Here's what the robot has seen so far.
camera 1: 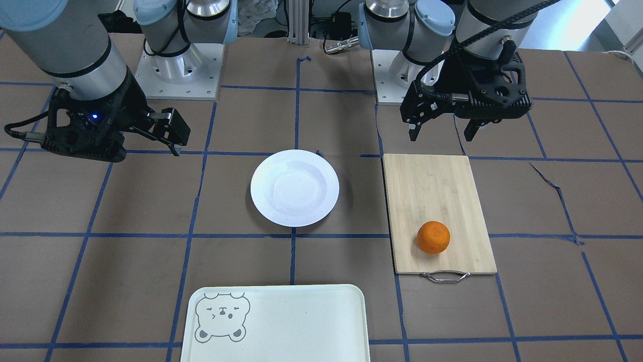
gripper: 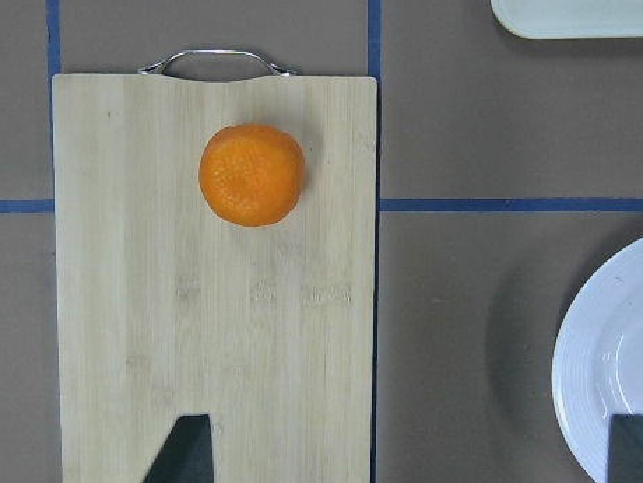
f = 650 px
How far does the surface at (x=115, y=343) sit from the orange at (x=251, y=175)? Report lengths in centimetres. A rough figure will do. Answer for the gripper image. About 19 cm.
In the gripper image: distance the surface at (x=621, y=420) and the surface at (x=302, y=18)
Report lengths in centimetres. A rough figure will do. About 40 cm.
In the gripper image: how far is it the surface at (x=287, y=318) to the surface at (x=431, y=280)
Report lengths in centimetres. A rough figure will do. About 11 cm.
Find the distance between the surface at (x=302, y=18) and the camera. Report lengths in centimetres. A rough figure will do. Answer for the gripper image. About 48 cm.
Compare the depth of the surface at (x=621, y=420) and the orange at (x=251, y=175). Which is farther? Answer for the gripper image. The orange at (x=251, y=175).
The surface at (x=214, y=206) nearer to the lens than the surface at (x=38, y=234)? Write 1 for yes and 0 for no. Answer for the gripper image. 1
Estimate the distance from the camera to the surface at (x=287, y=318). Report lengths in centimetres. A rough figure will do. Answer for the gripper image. About 49 cm.
